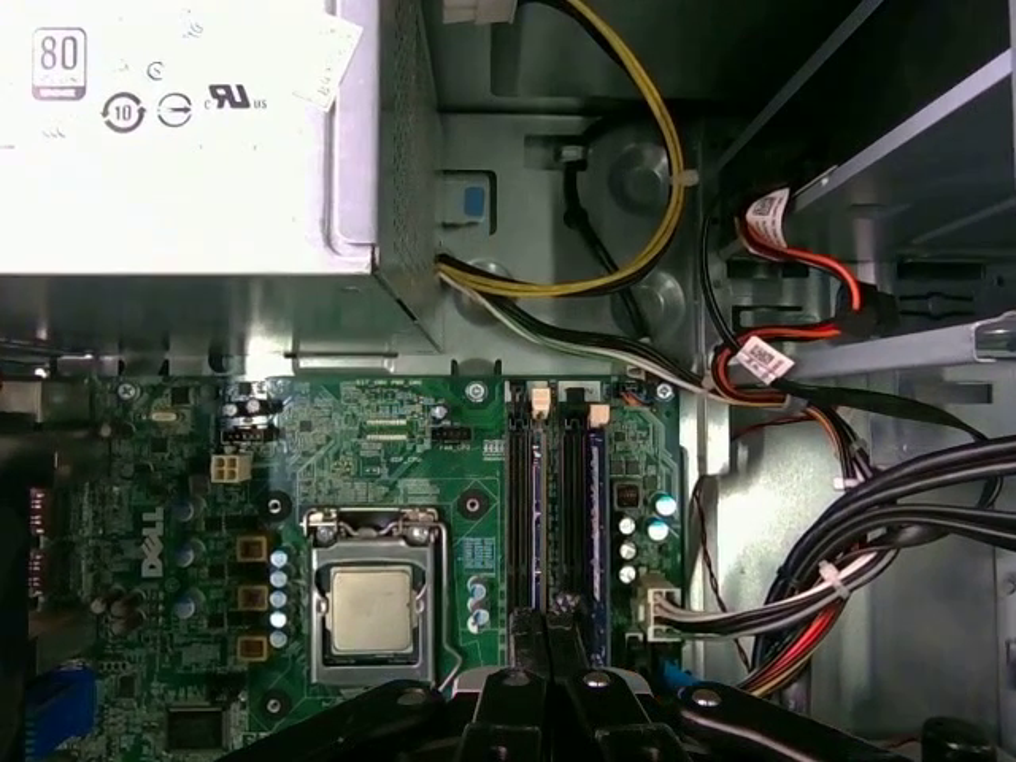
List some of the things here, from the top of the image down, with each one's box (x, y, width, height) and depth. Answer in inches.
silver power supply unit: [0, 0, 440, 357]; 4.0 in
black cable bundle: [489, 297, 213, 89]; 9.3 in
green motherboard: [59, 378, 625, 384]; 9.2 in
black cable bundle: [752, 437, 264, 228]; 7.4 in
silver CPU processor: [305, 510, 143, 177]; 9.2 in

